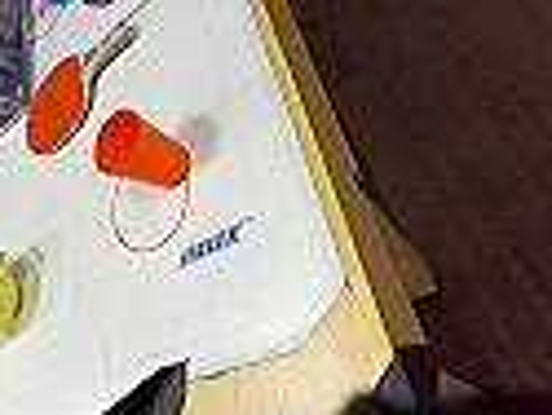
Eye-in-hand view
How far away does pixel <377, 240> sit from the point where this was shot?
(A) 0.189 meters
(B) 0.386 meters
Answer: B
For pixel <156, 218> and pixel <514, 231>, whose distance to the camera is larger?
(A) pixel <514, 231>
(B) pixel <156, 218>
Answer: A
ok so pixel <187, 333> and pixel <178, 116>, which one is further away from the camera in this shot
(A) pixel <178, 116>
(B) pixel <187, 333>
Answer: A
Of pixel <540, 359> and pixel <165, 103>, is the latter farther from the camera?
(A) Yes
(B) No
Answer: B
Please determine how far apart pixel <377, 240> and pixel <540, 359> are.
(A) 0.707 meters
(B) 1.197 meters
(C) 0.418 meters
Answer: A
Any idea how far pixel <514, 231> is from pixel <178, 116>?
(A) 0.825 meters
(B) 1.613 meters
Answer: A
Find the distance between pixel <156, 218> and pixel <187, 333>.
(A) 0.033 meters
(B) 0.066 meters
(C) 0.132 meters
(D) 0.265 meters
Answer: C
